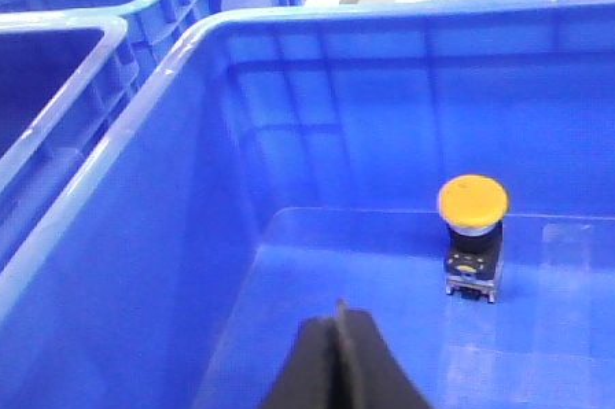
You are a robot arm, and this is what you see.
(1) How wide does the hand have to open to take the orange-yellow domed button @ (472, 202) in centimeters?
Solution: Approx. 3.7 centimeters
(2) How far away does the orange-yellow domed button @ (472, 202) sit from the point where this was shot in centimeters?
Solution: Approx. 36.0 centimeters
